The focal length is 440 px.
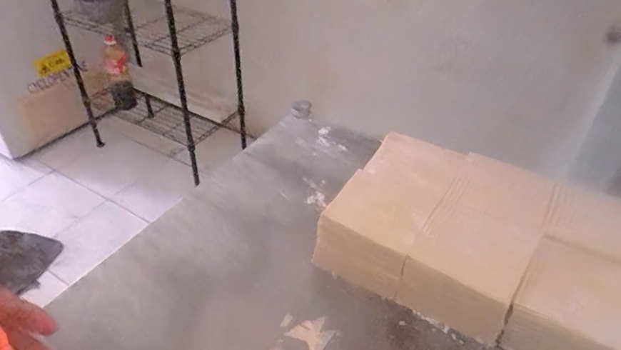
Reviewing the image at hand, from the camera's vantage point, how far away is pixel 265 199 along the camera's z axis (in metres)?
0.450

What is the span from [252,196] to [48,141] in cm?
160.0

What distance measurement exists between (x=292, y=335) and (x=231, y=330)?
47mm

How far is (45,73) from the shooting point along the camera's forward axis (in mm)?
1625

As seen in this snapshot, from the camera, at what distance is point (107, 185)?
1.672 metres

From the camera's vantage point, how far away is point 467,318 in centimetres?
33.5

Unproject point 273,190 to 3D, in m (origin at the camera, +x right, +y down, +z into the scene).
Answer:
(-0.038, 0.016, 0.461)

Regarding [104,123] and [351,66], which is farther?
[104,123]

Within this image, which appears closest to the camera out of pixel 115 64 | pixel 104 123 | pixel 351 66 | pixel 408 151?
pixel 408 151

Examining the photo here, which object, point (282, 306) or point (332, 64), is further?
point (332, 64)

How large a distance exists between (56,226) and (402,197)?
1615 millimetres

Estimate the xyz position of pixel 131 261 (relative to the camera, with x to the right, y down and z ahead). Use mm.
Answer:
(-154, 74, 381)

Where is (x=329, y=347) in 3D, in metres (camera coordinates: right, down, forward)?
(0.014, 0.131, 0.336)

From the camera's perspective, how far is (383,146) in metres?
0.445

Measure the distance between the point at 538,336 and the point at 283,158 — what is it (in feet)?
0.985

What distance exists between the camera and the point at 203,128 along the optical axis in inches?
61.76

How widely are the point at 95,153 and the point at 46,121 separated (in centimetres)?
20.6

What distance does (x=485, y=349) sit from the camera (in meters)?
0.336

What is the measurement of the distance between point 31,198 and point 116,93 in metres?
0.537

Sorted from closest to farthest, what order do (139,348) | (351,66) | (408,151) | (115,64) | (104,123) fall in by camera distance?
1. (139,348)
2. (408,151)
3. (351,66)
4. (115,64)
5. (104,123)

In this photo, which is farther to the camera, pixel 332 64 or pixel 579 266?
pixel 332 64

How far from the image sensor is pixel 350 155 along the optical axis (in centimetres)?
50.9

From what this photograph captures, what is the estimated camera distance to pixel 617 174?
44.2 cm
